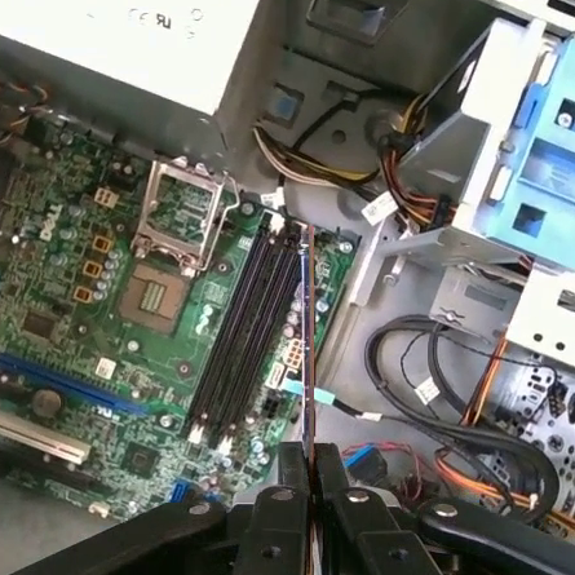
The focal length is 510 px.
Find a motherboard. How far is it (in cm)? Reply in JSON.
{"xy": [113, 380], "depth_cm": 35.6}
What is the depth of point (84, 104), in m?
0.283
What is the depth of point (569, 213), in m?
0.197
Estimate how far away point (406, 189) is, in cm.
32.8
